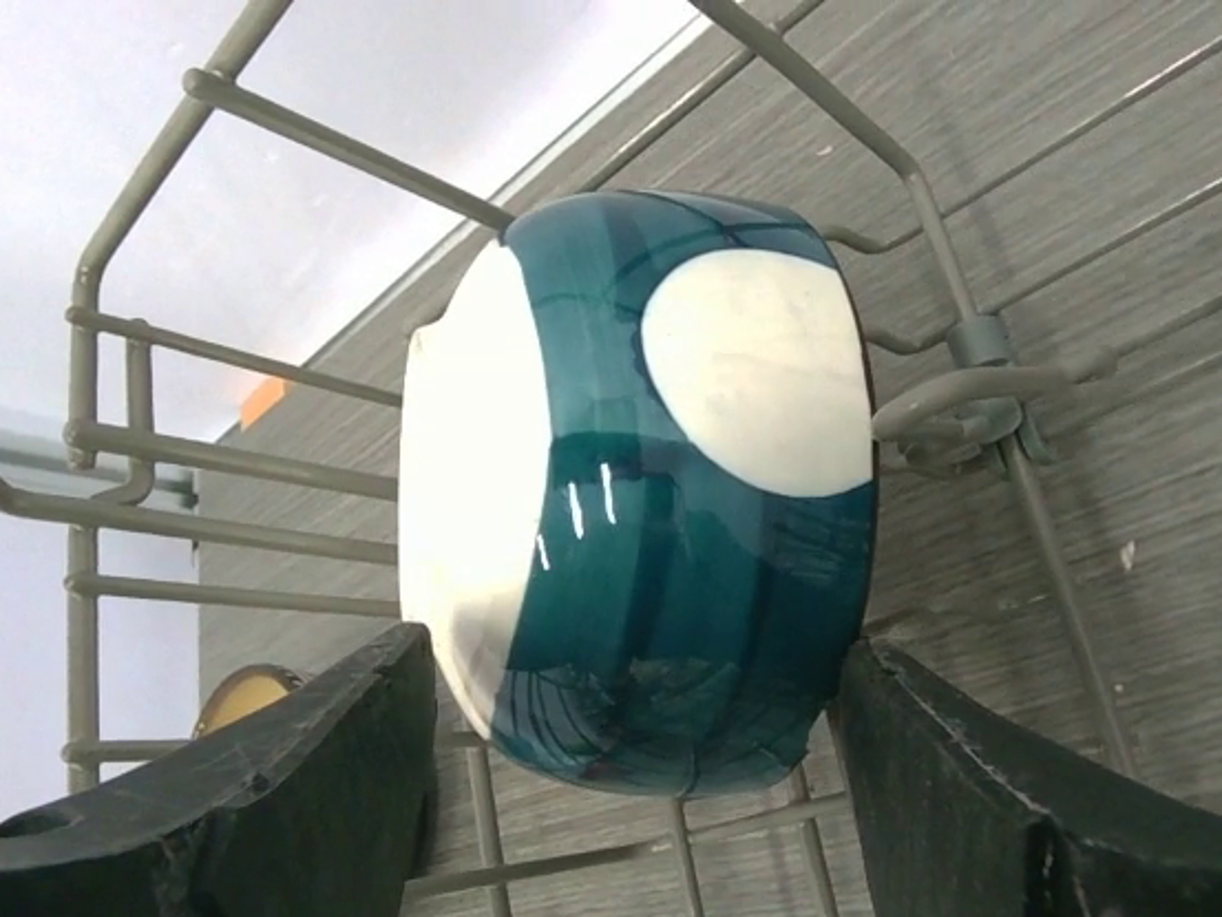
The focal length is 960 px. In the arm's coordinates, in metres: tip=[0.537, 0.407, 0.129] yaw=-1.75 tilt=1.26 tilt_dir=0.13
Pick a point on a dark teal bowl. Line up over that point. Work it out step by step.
Dark teal bowl: pixel (681, 531)
Where the gripper would land: (634, 658)
Gap right in the image ≈ 0.024 m
Gap up in the image ≈ 0.013 m
Image right, in the arm's axes = (cos(yaw), sin(yaw)) = (cos(-1.75), sin(-1.75)) = (-0.178, -0.984)
Image up, in the arm's axes = (-sin(yaw), cos(yaw)) = (0.984, -0.178)
Move = gap right * image right + gap up * image up = 0.024 * (-0.178, -0.984) + 0.013 * (0.984, -0.178) = (0.009, -0.026) m
New position = tip + move = (0.537, 0.407) + (0.009, -0.026) = (0.546, 0.381) m
Length of the move = sqrt(0.009^2 + (-0.026)^2) = 0.028 m
Lined up before moving (within 0.02 m)? 0.028 >= 0.02, so no
